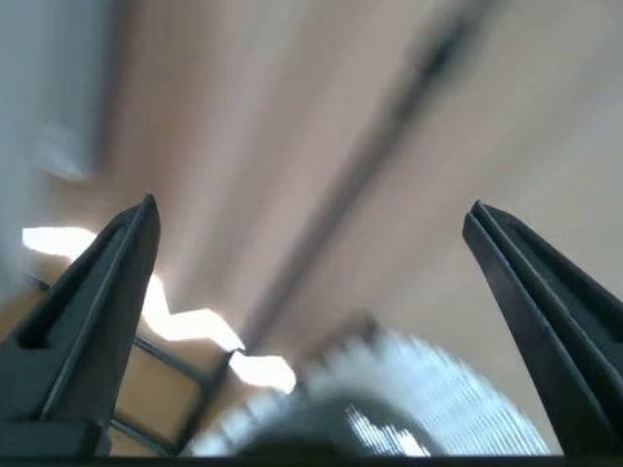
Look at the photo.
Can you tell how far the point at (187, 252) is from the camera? Approximately 823 mm
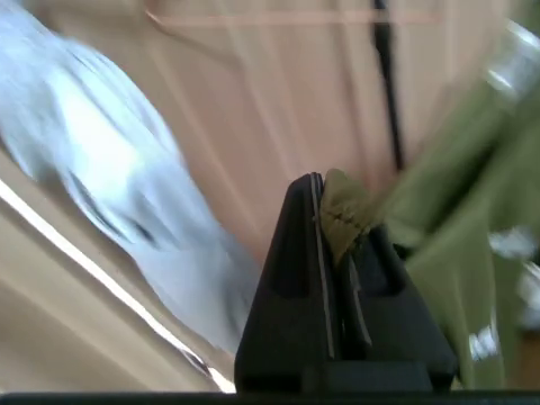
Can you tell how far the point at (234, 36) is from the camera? Approximately 623 mm
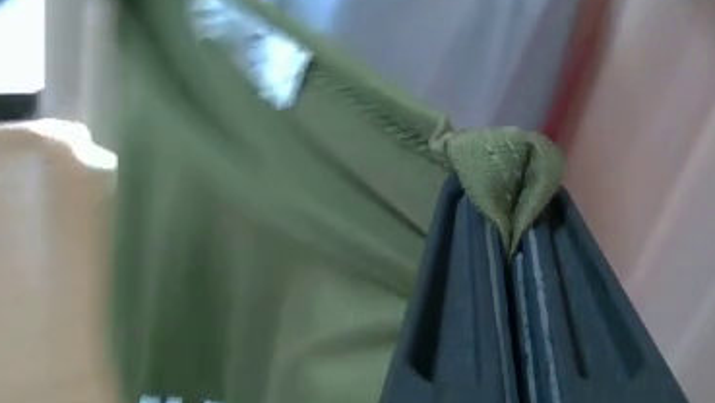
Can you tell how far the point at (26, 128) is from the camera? Approximately 1760 mm
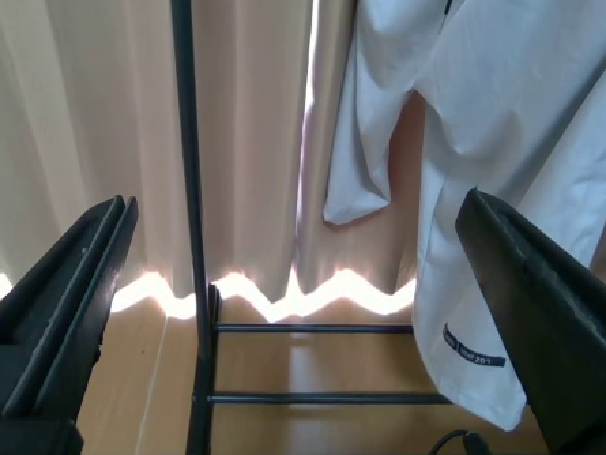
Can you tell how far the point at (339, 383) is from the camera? Approximately 870 mm
